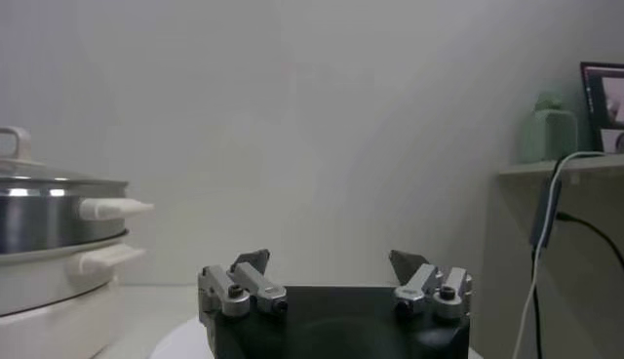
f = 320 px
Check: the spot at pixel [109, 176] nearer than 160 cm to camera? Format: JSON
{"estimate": true}
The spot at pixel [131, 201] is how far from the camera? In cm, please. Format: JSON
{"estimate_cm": 41.2}
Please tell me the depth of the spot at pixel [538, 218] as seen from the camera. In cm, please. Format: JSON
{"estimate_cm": 60.9}
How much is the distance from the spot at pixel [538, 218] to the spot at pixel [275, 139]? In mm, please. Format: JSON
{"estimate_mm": 566}
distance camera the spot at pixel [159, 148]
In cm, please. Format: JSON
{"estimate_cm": 70.5}
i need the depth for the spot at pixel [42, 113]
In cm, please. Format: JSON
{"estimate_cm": 68.0}
